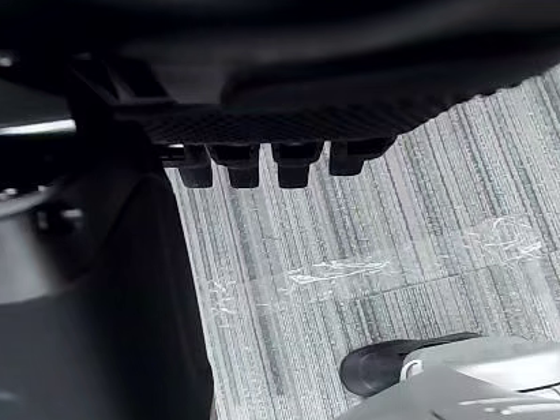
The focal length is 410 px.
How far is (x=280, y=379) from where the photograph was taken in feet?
1.99

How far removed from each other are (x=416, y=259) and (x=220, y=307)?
306mm

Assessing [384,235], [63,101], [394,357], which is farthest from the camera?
[384,235]

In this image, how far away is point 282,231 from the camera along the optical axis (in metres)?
0.65

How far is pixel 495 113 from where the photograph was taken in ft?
2.06

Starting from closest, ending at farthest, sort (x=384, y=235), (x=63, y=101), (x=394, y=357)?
(x=63, y=101)
(x=394, y=357)
(x=384, y=235)

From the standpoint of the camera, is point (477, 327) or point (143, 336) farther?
point (477, 327)

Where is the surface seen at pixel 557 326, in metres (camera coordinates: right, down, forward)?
(0.360, 0.153, 0.556)

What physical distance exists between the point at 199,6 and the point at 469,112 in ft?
2.18

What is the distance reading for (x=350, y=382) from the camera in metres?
0.58

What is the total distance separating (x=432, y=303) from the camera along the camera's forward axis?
0.59 metres

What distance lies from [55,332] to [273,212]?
2.025 ft

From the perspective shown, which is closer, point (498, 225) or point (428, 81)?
point (428, 81)

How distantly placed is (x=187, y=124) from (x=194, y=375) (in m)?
0.04

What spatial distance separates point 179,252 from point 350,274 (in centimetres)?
56.8

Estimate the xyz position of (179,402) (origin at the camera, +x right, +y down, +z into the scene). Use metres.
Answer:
(-0.016, 0.030, 0.061)

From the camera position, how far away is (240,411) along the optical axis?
606 mm

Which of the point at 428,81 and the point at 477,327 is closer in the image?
the point at 428,81

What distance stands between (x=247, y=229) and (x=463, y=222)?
1.041 ft

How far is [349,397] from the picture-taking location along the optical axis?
0.58 meters

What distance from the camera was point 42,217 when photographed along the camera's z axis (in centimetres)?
4.3

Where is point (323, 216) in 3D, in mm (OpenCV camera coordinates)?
(66, 10, 644)

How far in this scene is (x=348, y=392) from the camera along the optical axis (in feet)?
1.92
